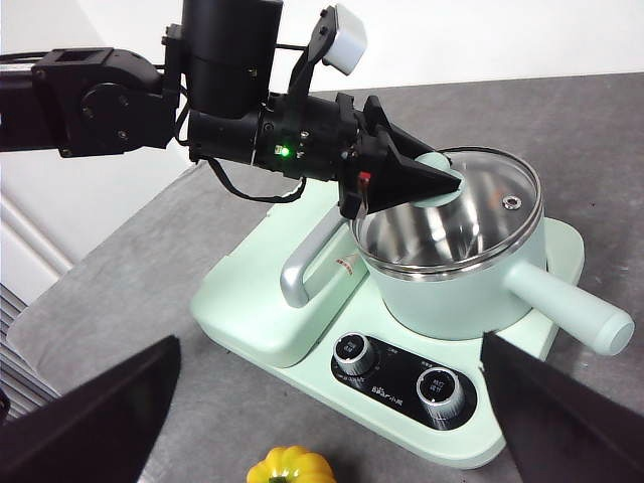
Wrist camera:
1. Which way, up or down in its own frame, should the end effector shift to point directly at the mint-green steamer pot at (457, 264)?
In the gripper's frame, pointing straight at the mint-green steamer pot at (457, 264) requires the gripper to move down.
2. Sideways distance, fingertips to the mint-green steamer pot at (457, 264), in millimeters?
Roughly 92 millimeters right for the mint-green steamer pot at (457, 264).
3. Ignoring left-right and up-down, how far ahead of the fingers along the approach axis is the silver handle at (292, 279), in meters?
Roughly 0.279 meters ahead of the tips.
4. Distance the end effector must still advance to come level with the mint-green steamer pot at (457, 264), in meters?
0.197 meters.
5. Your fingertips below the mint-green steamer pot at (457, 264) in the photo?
Yes.
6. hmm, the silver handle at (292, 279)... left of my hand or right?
The silver handle at (292, 279)? left.
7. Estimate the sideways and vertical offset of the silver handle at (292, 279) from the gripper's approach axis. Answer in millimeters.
The alignment correction needed for the silver handle at (292, 279) in the tool frame is 36 millimeters left and 116 millimeters down.
